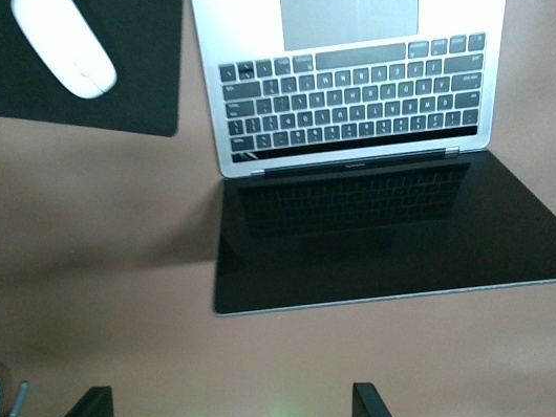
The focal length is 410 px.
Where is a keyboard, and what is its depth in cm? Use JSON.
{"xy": [402, 91], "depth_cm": 43.1}
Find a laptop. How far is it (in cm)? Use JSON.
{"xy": [351, 91], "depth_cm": 43.1}
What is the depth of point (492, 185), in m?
0.402
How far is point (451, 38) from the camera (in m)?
0.408
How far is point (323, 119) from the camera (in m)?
0.444
